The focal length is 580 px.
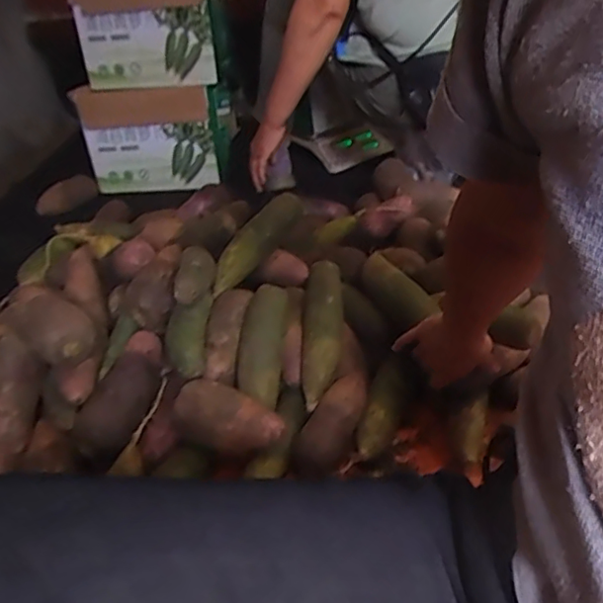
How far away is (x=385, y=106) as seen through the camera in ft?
3.67

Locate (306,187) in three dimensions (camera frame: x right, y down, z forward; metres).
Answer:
(0.015, -0.315, 1.597)

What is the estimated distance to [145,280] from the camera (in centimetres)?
87.5

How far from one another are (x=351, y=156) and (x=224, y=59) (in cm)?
44.1

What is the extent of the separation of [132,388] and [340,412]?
11.08 inches

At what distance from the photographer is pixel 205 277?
82.6 centimetres

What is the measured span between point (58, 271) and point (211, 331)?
0.53 metres

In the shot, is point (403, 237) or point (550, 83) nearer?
point (550, 83)

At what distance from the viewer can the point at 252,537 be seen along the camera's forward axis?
25.6 centimetres

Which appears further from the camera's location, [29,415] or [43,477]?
[29,415]

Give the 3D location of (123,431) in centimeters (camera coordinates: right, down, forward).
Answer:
(-23.7, 17.3, 76.9)

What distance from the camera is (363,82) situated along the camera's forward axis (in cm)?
118.9

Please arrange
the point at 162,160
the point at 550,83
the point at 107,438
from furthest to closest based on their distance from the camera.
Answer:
the point at 162,160
the point at 107,438
the point at 550,83

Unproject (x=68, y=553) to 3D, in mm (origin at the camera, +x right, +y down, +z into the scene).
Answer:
(-92, 99, 228)

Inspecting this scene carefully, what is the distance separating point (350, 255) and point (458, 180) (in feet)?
1.29

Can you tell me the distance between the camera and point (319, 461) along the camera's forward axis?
74.8cm

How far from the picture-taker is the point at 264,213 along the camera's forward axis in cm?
92.2

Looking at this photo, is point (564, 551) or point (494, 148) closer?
point (564, 551)

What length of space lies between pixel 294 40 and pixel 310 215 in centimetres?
38.2

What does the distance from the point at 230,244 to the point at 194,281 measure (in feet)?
0.41

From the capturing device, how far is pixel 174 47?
154.5 centimetres

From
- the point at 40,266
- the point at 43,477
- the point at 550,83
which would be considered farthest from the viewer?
the point at 40,266

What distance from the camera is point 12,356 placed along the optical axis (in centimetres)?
78.6
